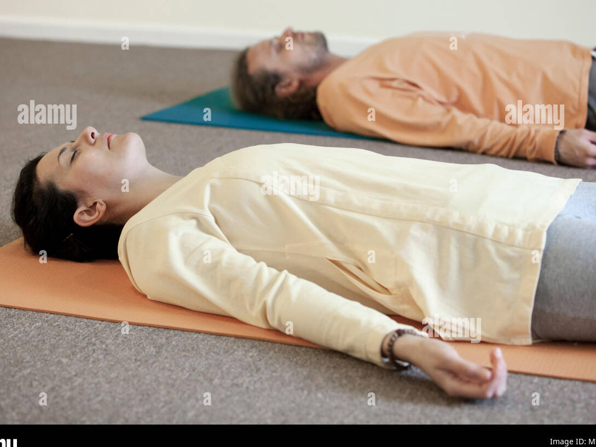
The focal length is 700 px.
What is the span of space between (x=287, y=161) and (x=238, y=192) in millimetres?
123

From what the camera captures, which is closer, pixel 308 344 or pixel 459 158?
pixel 308 344

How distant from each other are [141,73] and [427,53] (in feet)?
6.61

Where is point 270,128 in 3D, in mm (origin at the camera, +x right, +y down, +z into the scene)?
(-114, -385, 2819)

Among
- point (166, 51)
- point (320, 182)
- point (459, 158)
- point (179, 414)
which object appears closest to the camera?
point (179, 414)

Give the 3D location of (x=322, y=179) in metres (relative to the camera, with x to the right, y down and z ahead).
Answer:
(0.05, -0.09, 1.35)

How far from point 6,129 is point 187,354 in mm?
1967

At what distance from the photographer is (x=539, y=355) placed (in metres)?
1.23

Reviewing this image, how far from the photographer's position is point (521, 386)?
116 cm

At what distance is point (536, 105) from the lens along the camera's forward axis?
7.81ft

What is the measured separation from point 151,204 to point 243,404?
473mm

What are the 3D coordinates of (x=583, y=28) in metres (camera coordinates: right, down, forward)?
(1.66, -1.13, 4.04)

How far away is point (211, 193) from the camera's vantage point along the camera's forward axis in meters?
1.36

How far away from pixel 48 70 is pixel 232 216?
122 inches

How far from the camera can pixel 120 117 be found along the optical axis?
305cm

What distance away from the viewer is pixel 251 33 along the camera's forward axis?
470cm

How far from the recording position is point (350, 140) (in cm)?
268

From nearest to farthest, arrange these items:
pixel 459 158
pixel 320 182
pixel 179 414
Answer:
pixel 179 414 → pixel 320 182 → pixel 459 158

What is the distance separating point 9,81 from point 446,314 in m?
3.24

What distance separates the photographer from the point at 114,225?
1.57 m

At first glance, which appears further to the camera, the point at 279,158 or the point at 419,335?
the point at 279,158

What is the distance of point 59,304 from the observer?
1.46m
